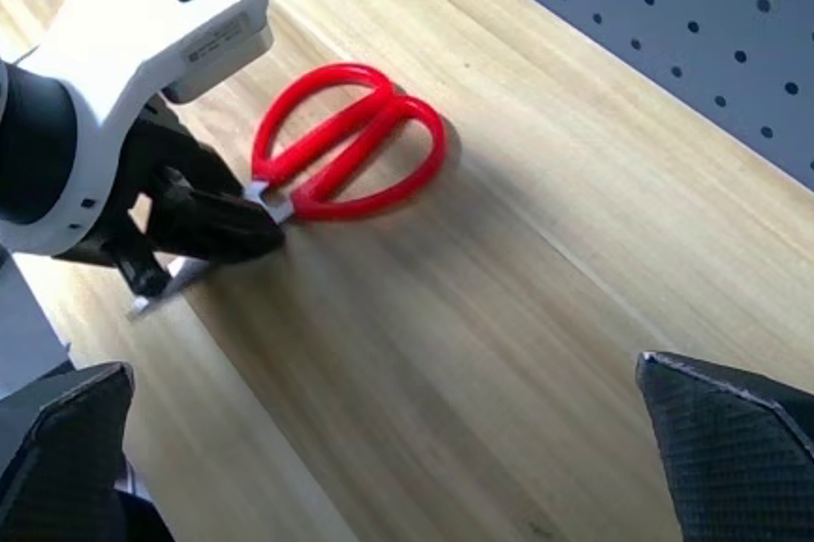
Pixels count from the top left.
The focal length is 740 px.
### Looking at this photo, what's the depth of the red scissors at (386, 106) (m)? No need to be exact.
0.36m.

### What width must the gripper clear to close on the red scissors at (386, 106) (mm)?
94mm.

